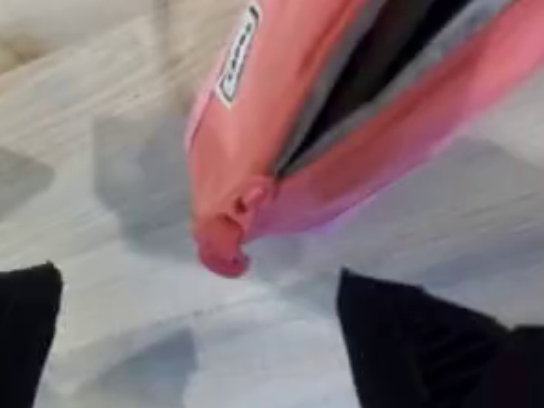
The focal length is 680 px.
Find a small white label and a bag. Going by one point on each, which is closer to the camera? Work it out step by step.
Small white label: at (246, 32), depth ≈ 23.3 cm
Bag: at (417, 4), depth ≈ 18.4 cm
Comparison: 18.4 < 23.3
Closer: bag
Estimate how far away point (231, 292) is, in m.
0.321
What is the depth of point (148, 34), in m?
0.281
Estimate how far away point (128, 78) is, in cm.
29.0
